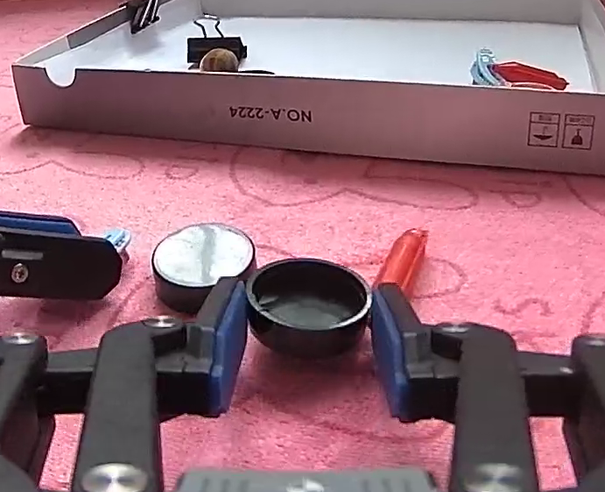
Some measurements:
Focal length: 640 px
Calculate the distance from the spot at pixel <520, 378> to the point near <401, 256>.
11.8 cm
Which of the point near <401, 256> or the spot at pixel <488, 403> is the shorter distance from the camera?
the spot at pixel <488, 403>
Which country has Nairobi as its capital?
Nairobi is the capital of Kenya.
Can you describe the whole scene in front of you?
My gripper is over a pink, soft-looking cloth, with a round, hollow black object between its blue-padded fingers. Nearby are a round object with a silvery top and a red object, and a dark tool-like item is at the left. Behind them is a shallow white box holding a black binder clip and a few other small things.
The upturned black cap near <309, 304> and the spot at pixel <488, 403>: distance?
9.1 cm
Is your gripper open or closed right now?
Partly open, around a black object.
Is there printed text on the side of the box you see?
Yes, there is upside-down printing on the side of the box.
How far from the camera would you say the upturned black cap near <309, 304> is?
16.6 cm
